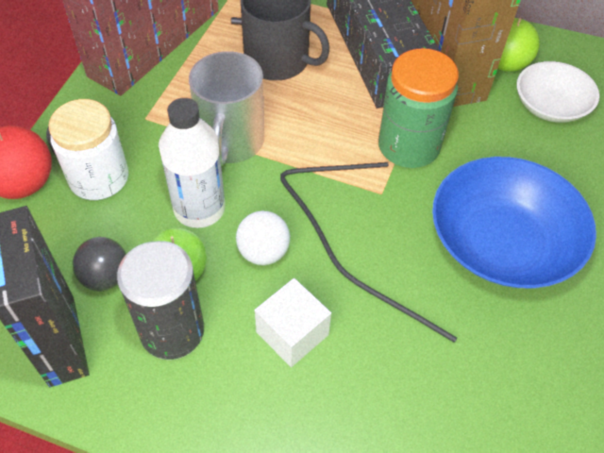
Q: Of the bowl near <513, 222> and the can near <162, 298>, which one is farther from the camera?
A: The bowl.
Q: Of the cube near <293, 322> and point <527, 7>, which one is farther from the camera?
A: Point <527, 7>.
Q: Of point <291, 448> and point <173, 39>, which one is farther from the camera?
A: Point <173, 39>.
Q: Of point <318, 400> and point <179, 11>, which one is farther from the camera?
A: Point <179, 11>.
